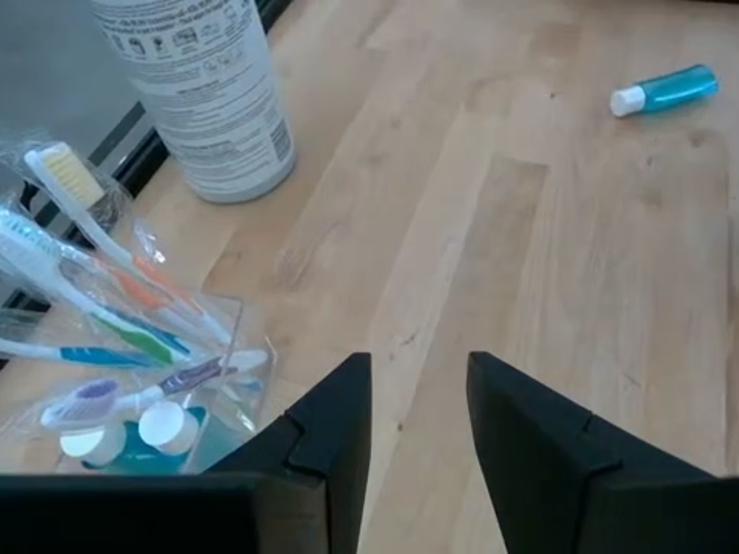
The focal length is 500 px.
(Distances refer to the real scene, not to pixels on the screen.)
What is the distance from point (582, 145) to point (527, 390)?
408 mm

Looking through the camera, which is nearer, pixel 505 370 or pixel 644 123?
pixel 505 370

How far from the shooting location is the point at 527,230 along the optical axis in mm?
391

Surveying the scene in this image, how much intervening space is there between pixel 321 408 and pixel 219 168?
13.92 inches

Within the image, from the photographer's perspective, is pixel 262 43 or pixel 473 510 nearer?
pixel 473 510

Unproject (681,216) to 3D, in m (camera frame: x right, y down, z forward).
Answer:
(0.241, -0.047, 0.384)

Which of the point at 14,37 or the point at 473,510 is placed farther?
the point at 14,37

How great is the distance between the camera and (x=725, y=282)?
349 millimetres

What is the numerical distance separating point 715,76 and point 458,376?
0.37 metres

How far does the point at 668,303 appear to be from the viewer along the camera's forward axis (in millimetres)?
345

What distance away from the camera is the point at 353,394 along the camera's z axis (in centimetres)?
8.2

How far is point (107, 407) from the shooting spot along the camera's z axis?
0.21 metres

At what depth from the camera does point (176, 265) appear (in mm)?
407

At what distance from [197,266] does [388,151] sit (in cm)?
19.5

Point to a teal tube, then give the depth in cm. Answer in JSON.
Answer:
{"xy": [662, 90], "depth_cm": 43.7}

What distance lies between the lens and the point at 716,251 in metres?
0.36

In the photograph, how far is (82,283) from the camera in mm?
263

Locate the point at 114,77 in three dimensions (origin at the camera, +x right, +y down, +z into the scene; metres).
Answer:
(-1.040, -0.813, 2.029)
